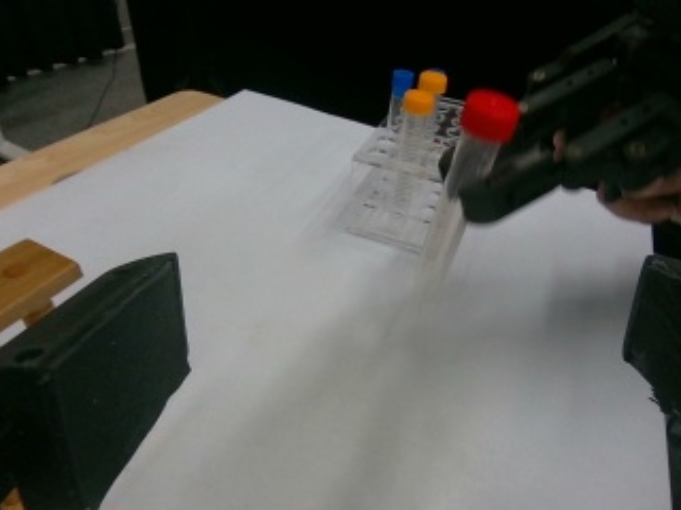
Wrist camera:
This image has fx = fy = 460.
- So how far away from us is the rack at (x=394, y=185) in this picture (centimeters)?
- 37.0 cm.
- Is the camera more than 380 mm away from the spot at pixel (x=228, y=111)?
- Yes.
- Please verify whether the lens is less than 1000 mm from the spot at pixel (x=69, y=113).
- No.
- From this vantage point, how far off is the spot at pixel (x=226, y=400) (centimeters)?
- 26.5 cm.
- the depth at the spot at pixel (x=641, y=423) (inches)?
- 10.6 in.
